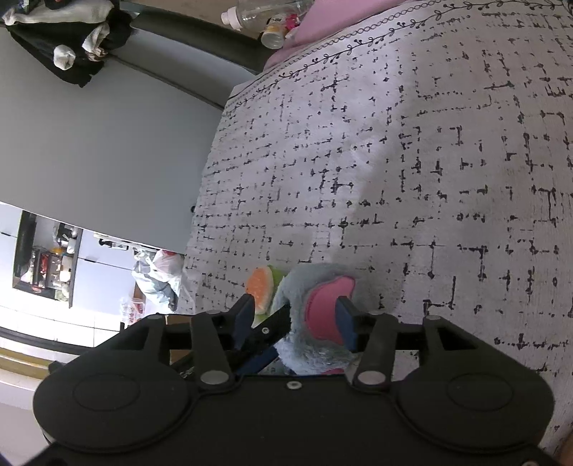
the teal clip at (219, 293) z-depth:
Not in the image.
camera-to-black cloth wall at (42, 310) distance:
Can't see any black cloth wall.
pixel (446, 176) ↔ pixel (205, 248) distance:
408 millimetres.
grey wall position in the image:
(107, 143)
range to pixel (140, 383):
48 millimetres.
